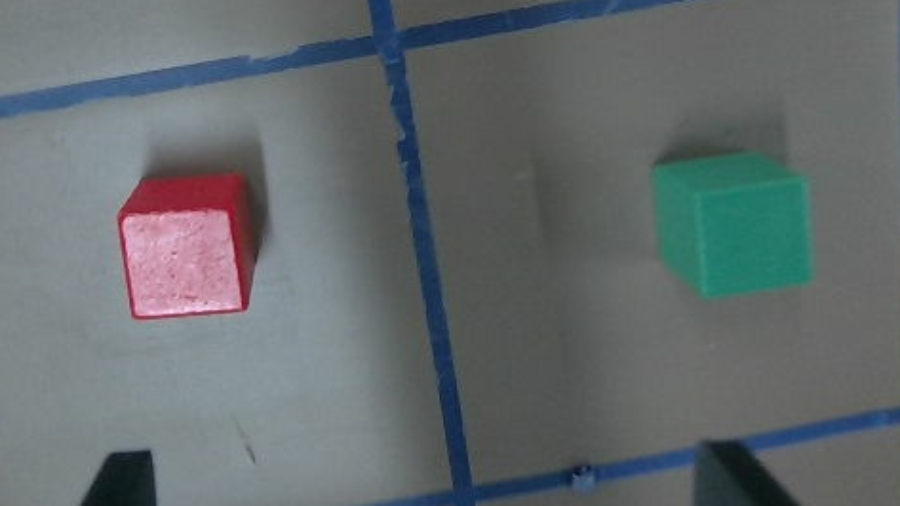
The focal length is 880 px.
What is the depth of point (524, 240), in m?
0.43
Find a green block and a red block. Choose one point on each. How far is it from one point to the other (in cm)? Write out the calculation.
Green block: at (735, 236), depth ≈ 38.0 cm
Red block: at (185, 227), depth ≈ 36.7 cm
Difference across the image ≈ 23.4 cm
Depth difference = 38.0 - 36.7 = 1.3 cm
Straight-line distance = √(difference across the image² + depth difference²) = √(23.4² + 1.3²) = 23.4 cm
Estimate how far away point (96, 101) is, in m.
0.41
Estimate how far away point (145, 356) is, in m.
0.44
